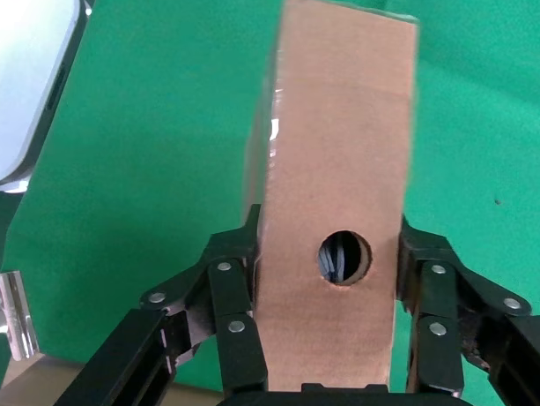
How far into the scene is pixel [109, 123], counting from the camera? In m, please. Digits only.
0.37

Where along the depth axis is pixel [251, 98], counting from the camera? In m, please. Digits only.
0.37

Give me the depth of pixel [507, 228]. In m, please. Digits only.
0.38

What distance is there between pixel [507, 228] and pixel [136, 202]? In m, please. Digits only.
0.38

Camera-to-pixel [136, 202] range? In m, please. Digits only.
0.36

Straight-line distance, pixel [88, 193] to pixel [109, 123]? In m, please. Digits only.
0.07

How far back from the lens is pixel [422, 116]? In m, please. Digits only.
0.39

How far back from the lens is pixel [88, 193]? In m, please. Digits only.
0.36

